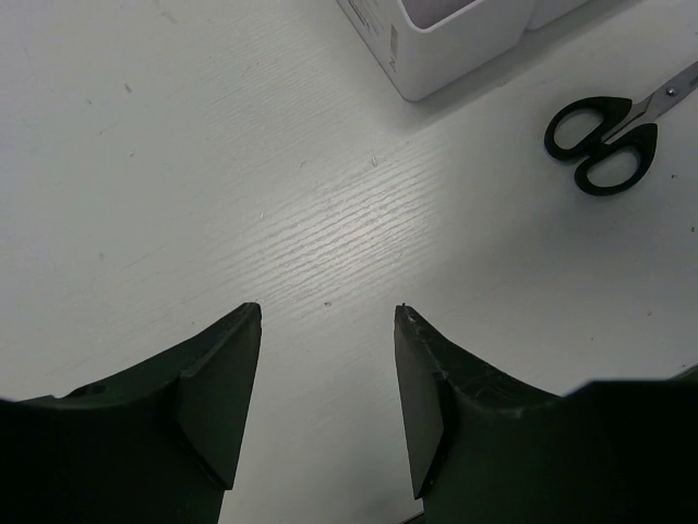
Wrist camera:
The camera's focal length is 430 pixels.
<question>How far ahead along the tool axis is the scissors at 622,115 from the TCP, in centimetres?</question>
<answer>16</answer>
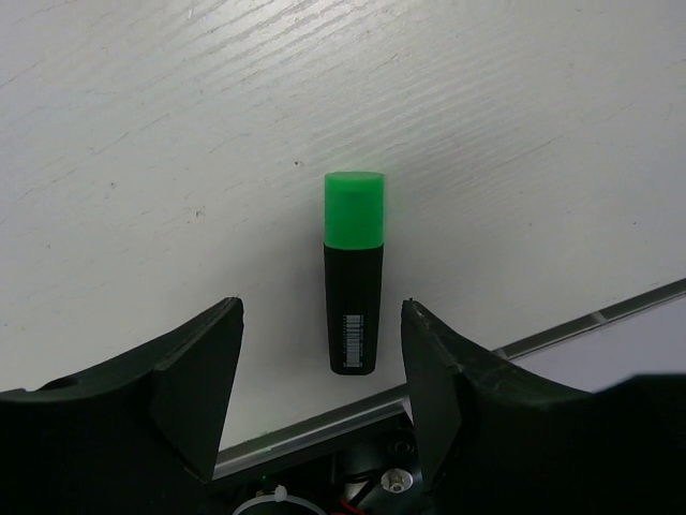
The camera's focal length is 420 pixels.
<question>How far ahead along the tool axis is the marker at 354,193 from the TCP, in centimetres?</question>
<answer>5</answer>
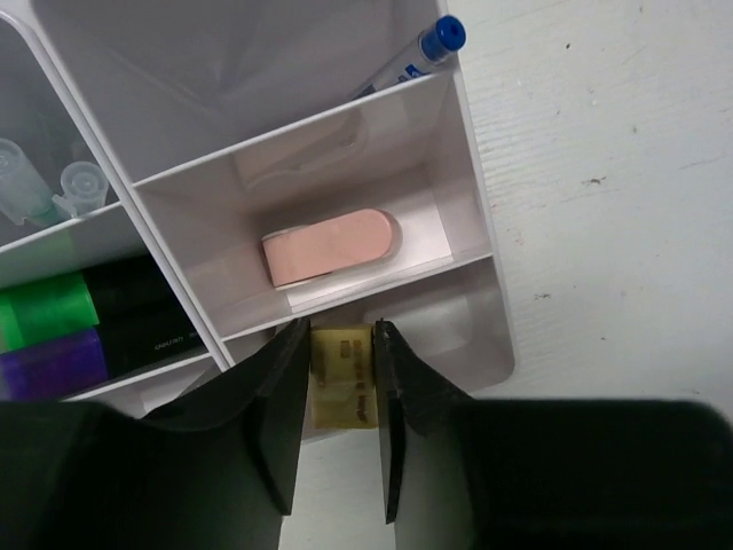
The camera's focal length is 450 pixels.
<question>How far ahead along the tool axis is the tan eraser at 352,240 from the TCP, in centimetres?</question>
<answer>5</answer>
